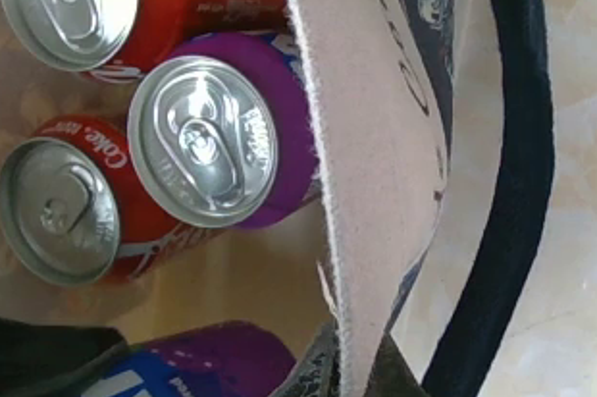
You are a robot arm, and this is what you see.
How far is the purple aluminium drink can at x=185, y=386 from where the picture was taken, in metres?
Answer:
The camera is 0.249 m from the purple aluminium drink can at x=185, y=386.
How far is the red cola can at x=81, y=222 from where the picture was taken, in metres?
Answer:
The camera is 0.258 m from the red cola can at x=81, y=222.
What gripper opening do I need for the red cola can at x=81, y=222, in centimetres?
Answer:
Approximately 6.0 cm.
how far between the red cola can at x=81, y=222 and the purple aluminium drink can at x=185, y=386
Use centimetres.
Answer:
It's about 6.6 cm.
